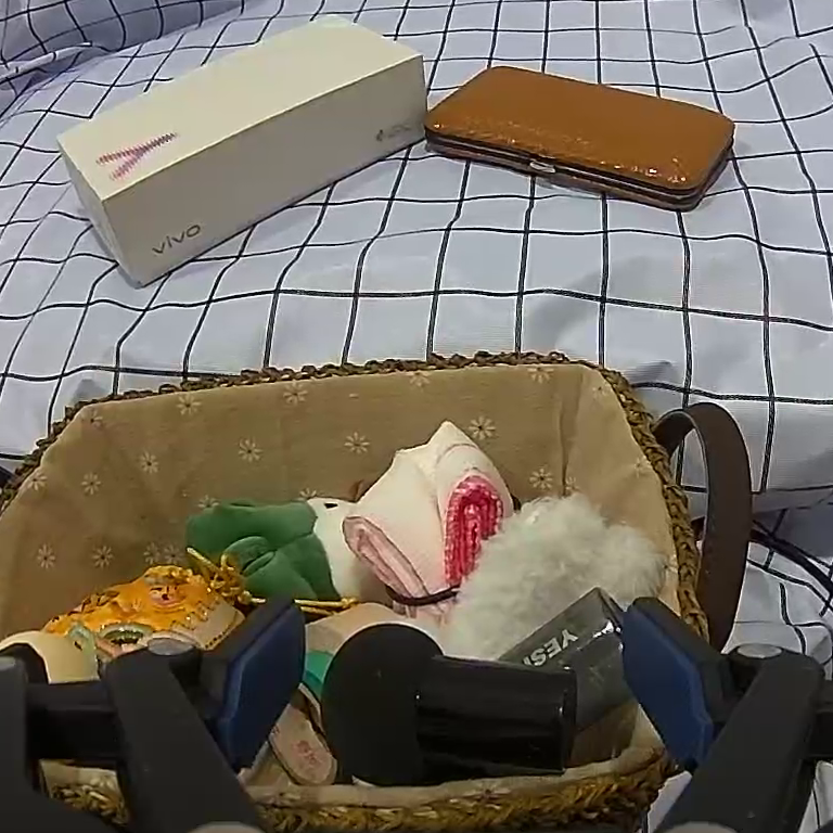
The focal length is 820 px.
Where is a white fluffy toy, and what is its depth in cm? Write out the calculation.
Location: (559, 550)
Edges: (456, 602), (636, 530)
Size in pixels = √((636 - 456)² + (602 - 530)²) = 194 px
True size ≈ 5.1 cm
Depth = focal length · true size / size in pixels = 820 · 5.1 / 194 = 21.6 cm
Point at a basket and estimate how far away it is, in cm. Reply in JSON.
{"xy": [95, 505], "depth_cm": 30.3}
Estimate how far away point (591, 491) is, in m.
0.282
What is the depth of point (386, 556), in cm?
25.2
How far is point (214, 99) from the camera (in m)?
0.370
